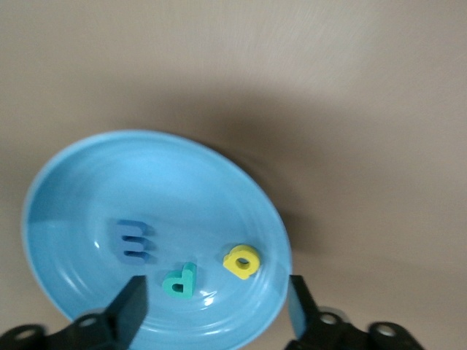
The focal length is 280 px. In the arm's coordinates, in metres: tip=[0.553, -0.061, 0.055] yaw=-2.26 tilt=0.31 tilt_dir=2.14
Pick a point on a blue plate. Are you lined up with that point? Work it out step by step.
Blue plate: pixel (200, 207)
Where the gripper would land: (229, 230)
Gap right in the picture ≈ -0.021 m
Gap up in the picture ≈ 0.019 m
Picture right, in the arm's axes = (cos(yaw), sin(yaw)) = (cos(-2.26), sin(-2.26)) = (-0.636, -0.772)
Picture up, in the arm's axes = (-sin(yaw), cos(yaw)) = (0.772, -0.636)
Move = gap right × picture right + gap up × picture up = -0.021 × (-0.636, -0.772) + 0.019 × (0.772, -0.636) = (0.028, 0.004) m
Goal = tip + move = (0.553, -0.061) + (0.028, 0.004) = (0.581, -0.057) m
Distance to move = √(0.028² + 0.004²) = 0.028 m
Lined up (within 0.02 m)? 0.028 ≥ 0.02, so no
